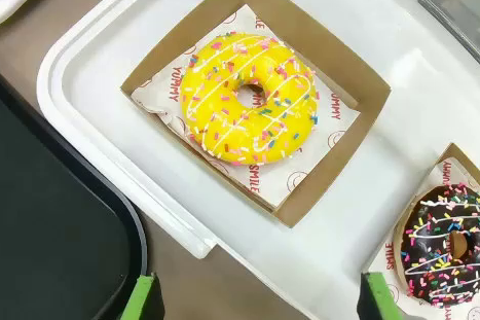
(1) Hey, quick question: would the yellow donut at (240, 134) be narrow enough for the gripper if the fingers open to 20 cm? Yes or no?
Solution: Yes.
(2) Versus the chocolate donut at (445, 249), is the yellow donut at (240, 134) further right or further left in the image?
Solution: Left.
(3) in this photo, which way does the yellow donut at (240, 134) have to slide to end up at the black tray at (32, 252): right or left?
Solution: Left.
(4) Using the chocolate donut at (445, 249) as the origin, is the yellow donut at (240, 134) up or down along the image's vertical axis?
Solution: Up.
